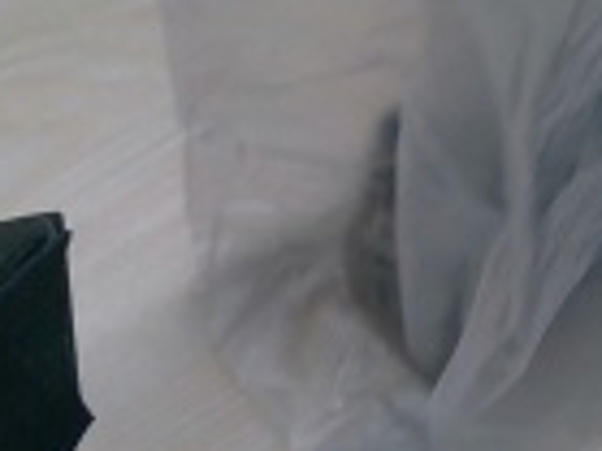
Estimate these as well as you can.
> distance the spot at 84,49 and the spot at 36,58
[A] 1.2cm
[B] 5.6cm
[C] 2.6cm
[A] 1.2cm
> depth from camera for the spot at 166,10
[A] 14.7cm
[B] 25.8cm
[B] 25.8cm
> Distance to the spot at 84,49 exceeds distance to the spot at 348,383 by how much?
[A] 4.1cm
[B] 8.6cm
[A] 4.1cm
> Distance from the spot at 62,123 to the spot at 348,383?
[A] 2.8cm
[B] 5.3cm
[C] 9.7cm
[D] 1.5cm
[C] 9.7cm
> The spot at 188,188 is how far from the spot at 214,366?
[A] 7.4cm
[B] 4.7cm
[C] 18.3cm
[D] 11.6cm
[B] 4.7cm
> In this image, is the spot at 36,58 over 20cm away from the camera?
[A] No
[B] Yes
[B] Yes
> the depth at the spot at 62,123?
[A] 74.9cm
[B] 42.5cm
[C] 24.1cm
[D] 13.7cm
[C] 24.1cm
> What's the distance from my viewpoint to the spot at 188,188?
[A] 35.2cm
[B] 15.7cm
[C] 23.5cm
[C] 23.5cm
